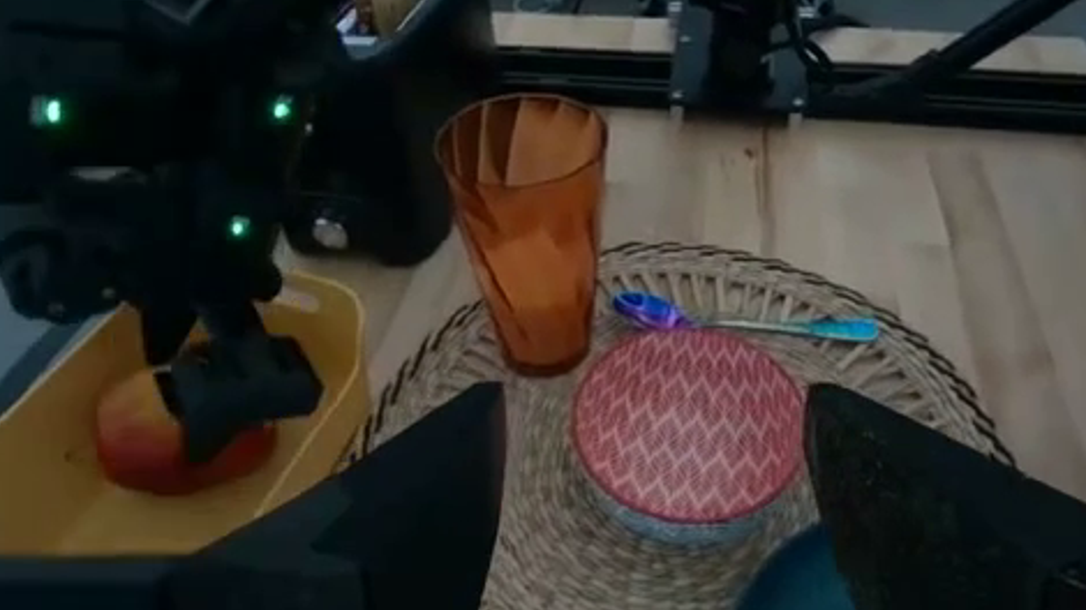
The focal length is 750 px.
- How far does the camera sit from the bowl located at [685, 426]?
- 383 millimeters
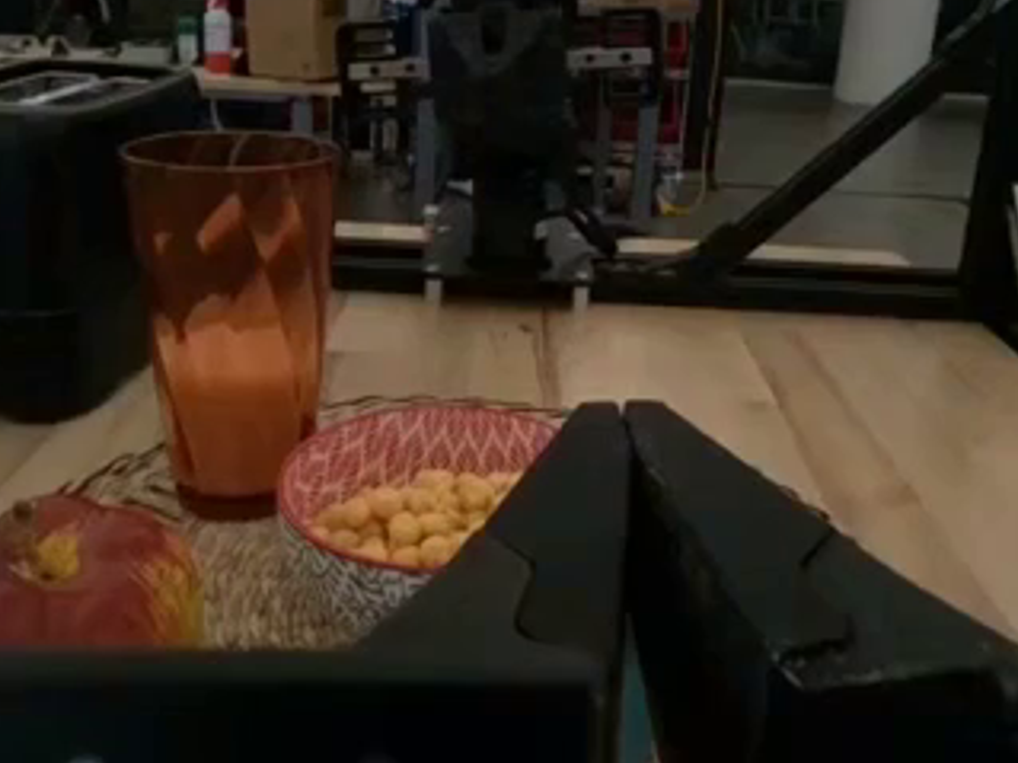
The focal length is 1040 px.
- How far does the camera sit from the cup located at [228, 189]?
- 405 millimeters
